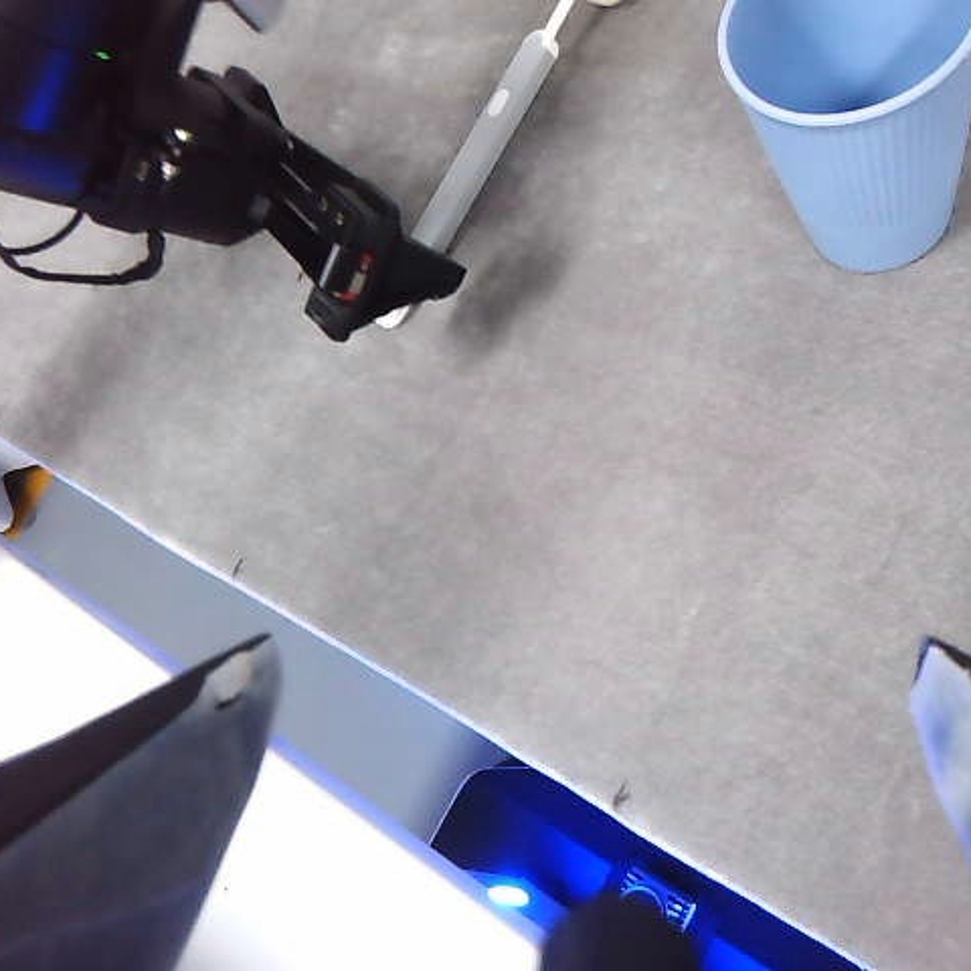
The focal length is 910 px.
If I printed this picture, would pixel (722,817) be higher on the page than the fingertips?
no
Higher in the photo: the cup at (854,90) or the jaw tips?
the cup at (854,90)
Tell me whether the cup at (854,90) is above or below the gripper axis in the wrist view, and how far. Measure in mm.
up by 85
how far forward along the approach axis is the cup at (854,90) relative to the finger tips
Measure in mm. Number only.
257
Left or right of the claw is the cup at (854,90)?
right
